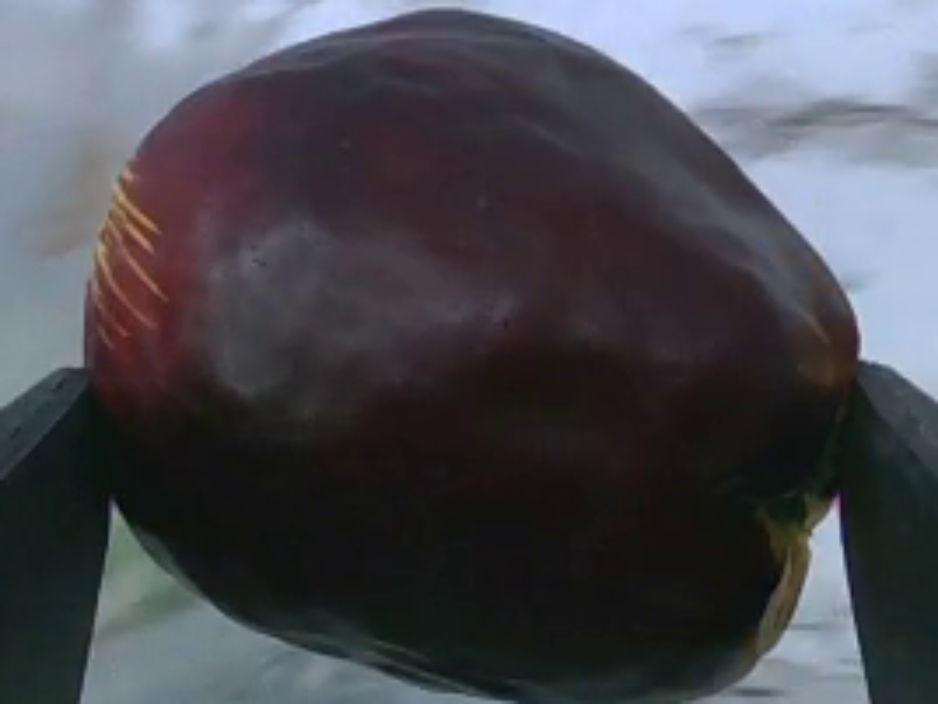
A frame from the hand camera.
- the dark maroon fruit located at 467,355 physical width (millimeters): 75
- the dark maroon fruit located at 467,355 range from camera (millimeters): 118
